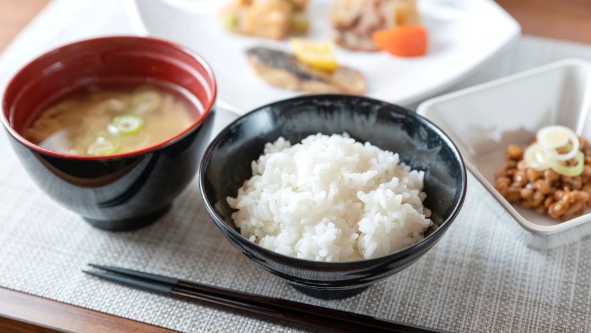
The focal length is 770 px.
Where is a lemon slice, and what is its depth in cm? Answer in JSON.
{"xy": [315, 53], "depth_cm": 49.7}
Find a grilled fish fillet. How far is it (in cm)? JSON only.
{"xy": [302, 74], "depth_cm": 48.0}
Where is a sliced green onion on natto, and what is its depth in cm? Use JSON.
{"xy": [550, 152], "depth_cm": 40.4}
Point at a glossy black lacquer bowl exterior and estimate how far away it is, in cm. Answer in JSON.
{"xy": [362, 129], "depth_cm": 37.8}
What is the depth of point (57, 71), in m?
0.397
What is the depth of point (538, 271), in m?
0.369
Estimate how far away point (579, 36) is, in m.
0.531
